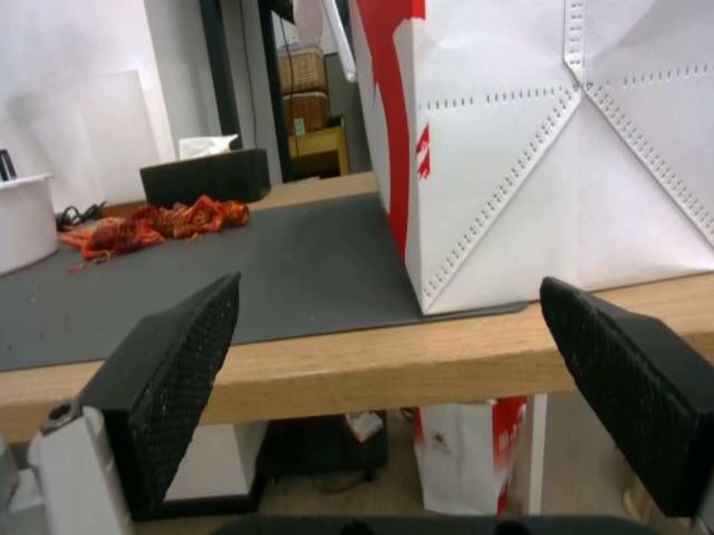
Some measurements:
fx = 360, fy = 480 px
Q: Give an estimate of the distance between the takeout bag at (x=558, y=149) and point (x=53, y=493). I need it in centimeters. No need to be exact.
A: roughly 24 centimetres
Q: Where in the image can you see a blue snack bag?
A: can't see any blue snack bag
